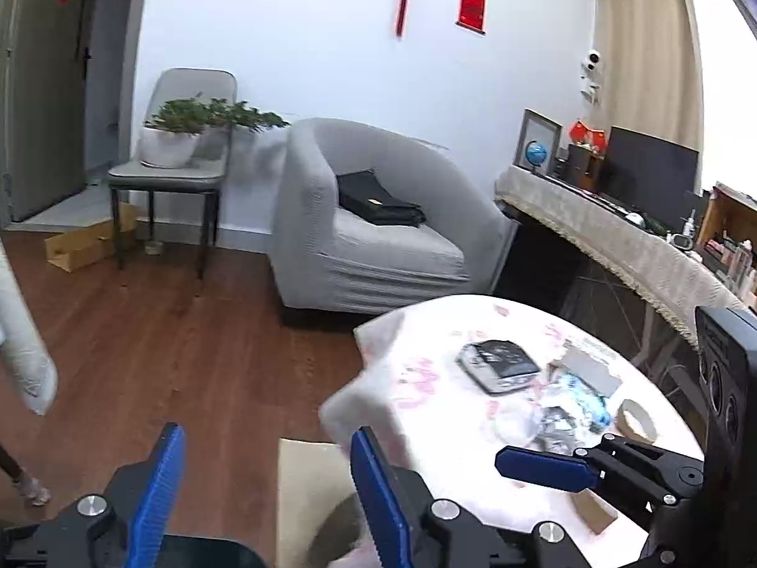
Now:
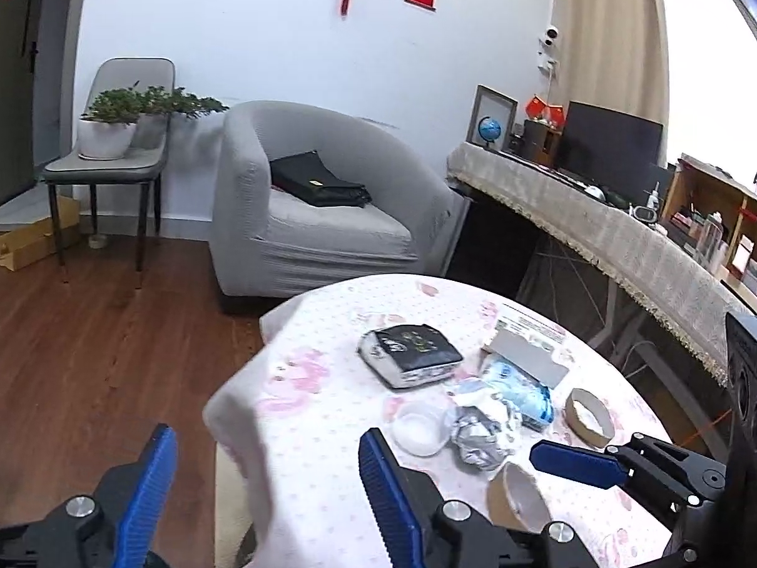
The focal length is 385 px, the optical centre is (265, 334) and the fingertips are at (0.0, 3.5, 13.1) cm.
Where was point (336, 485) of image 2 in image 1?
[451, 475]
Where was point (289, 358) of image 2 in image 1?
[407, 364]
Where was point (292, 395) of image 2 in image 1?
[415, 396]
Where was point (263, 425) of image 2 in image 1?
[398, 419]
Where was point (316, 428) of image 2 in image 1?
[435, 424]
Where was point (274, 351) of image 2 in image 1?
[393, 359]
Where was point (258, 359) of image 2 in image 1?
[379, 365]
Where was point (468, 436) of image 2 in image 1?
[552, 430]
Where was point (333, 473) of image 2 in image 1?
[452, 464]
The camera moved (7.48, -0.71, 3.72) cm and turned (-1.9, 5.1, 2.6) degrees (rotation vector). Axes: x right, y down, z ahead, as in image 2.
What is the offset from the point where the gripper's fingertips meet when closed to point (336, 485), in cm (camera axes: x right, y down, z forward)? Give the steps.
Same point in image 1: (451, 475)
Lens distortion: too large to triangulate
Depth ≈ 19.8 cm
Right of the camera ≈ 3.9 cm
Down from the camera ≈ 8.3 cm
From the fingertips = (right, down, depth) − fingertips = (3.9, 8.3, 19.8) − (0.0, 3.5, 13.1) = (3.9, 4.8, 6.7) cm
Between the fingers? no
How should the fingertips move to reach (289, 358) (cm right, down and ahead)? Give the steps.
Same point in image 1: (407, 364)
Lens distortion: too large to triangulate
Depth ≈ 28.3 cm
Right of the camera = (x − centre x) × depth ÷ focal length = (289 − 265) × 28.3 ÷ 385 = 1.8 cm
Down from the camera = (y − centre y) × depth ÷ focal length = (358 − 334) × 28.3 ÷ 385 = 1.8 cm
From the fingertips = (right, down, depth) − fingertips = (1.8, 1.8, 28.3) − (0.0, 3.5, 13.1) = (1.8, -1.7, 15.2) cm
Between the fingers? no
